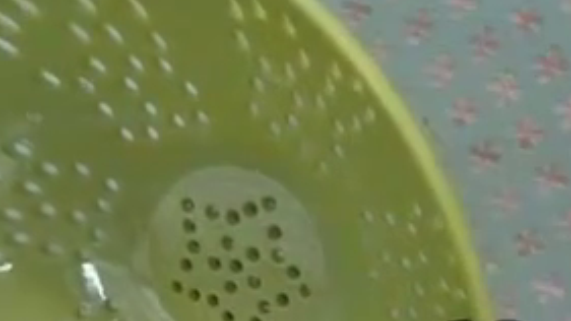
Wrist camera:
Q1. In three-dimensional space, how far apart are point (204, 9) and point (198, 204) in inches? Answer in a sentence.
A1. It's about 2 inches.

Q2. Quick one: depth of point (204, 9) in inches? Answer in a sentence.
A2. It's about 5 inches away.

Q3. Tell me the distance between the camera and point (198, 204). Report lengths in inches. Tell me briefly.
A3. Estimated at 6 inches.

